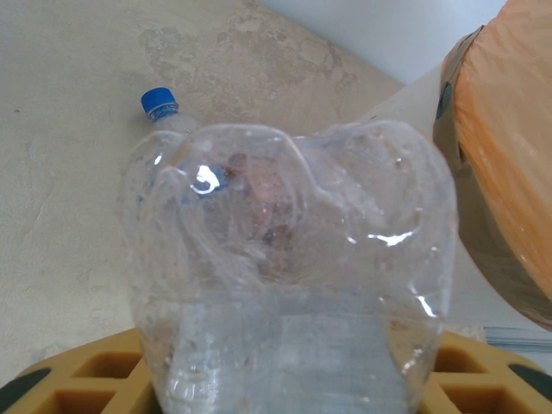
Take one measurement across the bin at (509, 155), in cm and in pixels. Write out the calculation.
Physical span ≈ 18.6 cm
Edge pixels: (492, 20), (492, 285)
Span in pixels = 285 - 20 = 265 px
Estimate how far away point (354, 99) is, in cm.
58.4
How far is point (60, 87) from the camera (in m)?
0.294
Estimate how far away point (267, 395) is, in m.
0.039
